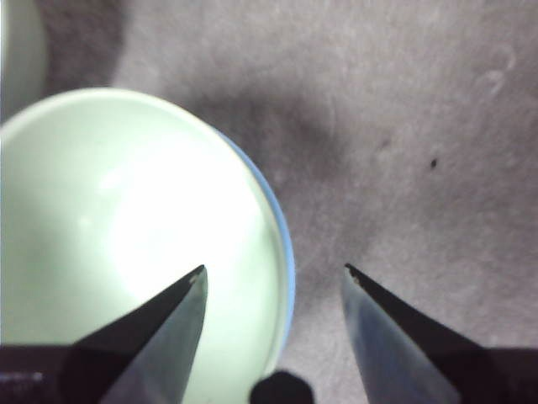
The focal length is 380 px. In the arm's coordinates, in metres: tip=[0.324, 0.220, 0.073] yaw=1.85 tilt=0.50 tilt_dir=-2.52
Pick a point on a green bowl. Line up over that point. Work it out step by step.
Green bowl: pixel (127, 228)
Going straight down, the gripper lands at: (275, 273)
Offset right in the image ≈ -0.085 m
Offset up in the image ≈ 0.017 m
Image right, in the arm's axes = (cos(yaw), sin(yaw)) = (cos(1.85), sin(1.85)) = (-0.276, 0.961)
Image up, in the arm's axes = (-sin(yaw), cos(yaw)) = (-0.961, -0.276)
Move = offset right × image right + offset up × image up = -0.085 × (-0.276, 0.961) + 0.017 × (-0.961, -0.276) = (0.007, -0.086) m
Target = tip + move = (0.324, 0.220) + (0.007, -0.086) = (0.331, 0.134) m
Distance to move = √(0.007² + (-0.086)²) = 0.086 m
Lined up already (within 0.02 m)? 0.086 ≥ 0.02, so no
